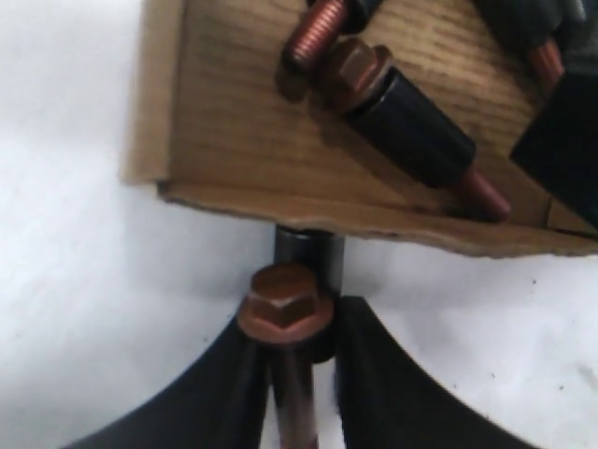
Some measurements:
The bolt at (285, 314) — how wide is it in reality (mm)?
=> 18 mm
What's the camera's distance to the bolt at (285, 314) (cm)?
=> 9.3 cm
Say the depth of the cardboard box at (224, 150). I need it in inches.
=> 4.4 in
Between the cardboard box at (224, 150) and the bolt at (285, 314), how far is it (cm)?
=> 4.2 cm
